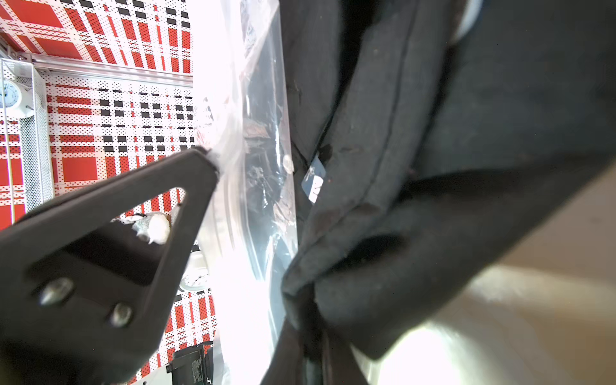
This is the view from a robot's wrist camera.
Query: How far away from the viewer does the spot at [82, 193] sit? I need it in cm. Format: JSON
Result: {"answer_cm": 8.4}
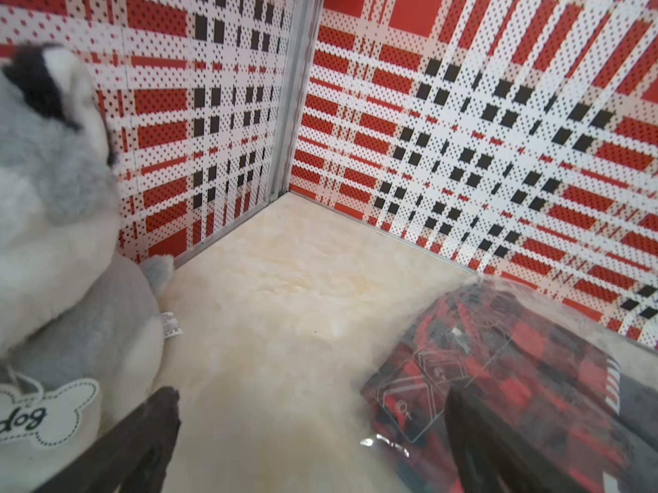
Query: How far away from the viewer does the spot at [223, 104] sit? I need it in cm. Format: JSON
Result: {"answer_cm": 37.3}
